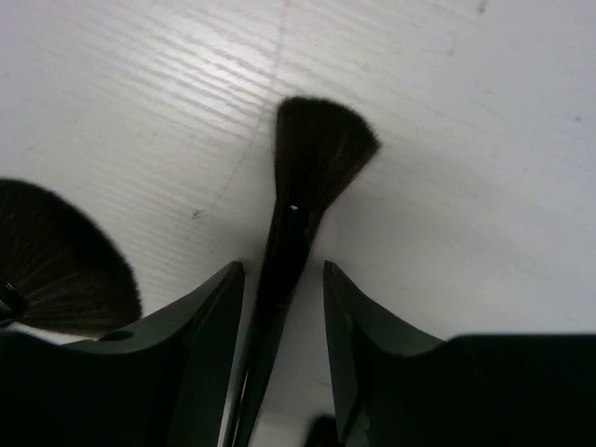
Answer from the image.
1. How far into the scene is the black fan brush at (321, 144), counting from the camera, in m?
0.133 meters
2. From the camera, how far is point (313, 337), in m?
0.158 meters
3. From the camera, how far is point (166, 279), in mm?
150 millimeters
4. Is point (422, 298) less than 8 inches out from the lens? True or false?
true
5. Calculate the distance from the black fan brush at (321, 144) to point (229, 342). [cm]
7.6 centimeters
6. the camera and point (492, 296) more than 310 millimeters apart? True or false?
false
